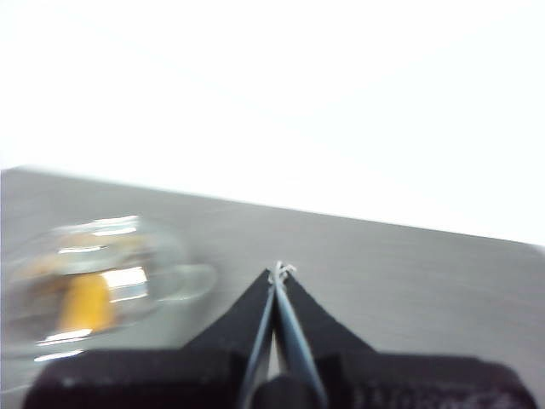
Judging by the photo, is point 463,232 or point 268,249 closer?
point 268,249

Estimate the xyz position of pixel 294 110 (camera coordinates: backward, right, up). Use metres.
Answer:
(-0.796, 0.031, 0.193)

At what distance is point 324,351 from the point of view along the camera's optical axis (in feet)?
0.256

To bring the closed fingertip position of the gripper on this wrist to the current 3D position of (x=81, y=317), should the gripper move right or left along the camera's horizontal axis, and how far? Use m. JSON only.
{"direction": "left", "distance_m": 0.273}

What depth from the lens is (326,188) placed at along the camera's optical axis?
87.3cm

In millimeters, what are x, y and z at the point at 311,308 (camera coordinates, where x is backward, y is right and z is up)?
(-100, 8, -27)

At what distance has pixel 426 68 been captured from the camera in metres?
0.680

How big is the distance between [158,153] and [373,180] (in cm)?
51.3

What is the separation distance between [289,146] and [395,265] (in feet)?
1.097

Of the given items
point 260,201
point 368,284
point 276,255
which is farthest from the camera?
point 260,201

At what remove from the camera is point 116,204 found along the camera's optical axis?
34.81 inches

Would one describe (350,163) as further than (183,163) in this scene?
No

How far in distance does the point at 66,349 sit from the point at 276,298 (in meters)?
0.438

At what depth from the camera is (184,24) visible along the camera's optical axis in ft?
2.495

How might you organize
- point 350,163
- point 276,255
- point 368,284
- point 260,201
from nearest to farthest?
1. point 368,284
2. point 276,255
3. point 350,163
4. point 260,201

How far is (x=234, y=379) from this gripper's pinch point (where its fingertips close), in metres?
0.073

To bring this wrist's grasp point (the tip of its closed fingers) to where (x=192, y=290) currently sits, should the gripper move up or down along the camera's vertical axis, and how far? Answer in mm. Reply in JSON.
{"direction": "down", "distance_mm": 96}

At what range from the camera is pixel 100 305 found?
1.771 feet

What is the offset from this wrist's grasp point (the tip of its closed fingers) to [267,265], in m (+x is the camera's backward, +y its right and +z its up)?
(-0.604, -0.022, -0.094)

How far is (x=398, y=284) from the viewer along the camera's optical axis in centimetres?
70.4

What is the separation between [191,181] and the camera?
0.955 metres

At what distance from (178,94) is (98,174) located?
0.333 metres

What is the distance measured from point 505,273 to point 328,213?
36.7 cm

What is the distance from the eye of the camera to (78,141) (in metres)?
0.973

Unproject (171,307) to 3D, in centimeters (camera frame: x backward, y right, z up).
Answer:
(-50.6, -14.2, -13.6)

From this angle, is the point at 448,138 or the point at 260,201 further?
the point at 260,201

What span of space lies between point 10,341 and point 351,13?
70.1 centimetres
